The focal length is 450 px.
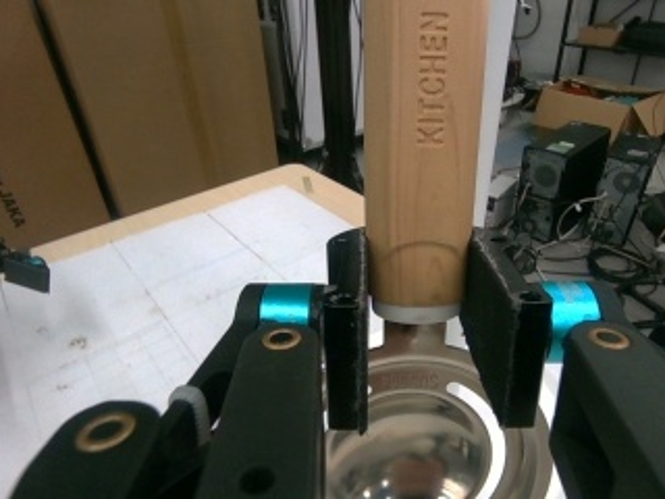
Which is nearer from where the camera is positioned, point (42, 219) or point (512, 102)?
point (42, 219)

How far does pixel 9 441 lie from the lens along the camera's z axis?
1.216 ft

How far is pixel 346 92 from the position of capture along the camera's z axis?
135.3 centimetres

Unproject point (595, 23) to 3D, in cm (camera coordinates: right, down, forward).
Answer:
(158.8, -136.3, 258.6)

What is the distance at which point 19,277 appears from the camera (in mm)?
425

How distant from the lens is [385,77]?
0.279ft

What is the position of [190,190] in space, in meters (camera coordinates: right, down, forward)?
(-0.598, -0.252, 1.974)

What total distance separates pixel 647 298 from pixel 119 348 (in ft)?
4.468

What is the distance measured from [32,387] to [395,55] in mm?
458

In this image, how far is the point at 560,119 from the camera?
229.5 cm

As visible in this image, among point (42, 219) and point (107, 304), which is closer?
point (107, 304)

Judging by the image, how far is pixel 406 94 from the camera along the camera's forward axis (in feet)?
0.277

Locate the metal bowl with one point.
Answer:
(429, 437)

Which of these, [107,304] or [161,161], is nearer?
[107,304]

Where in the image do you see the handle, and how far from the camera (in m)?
(424, 146), 0.087 m

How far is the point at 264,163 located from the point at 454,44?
83.22 inches

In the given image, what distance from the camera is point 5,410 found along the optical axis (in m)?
0.396

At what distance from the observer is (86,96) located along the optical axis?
1.619m

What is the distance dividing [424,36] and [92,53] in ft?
5.956
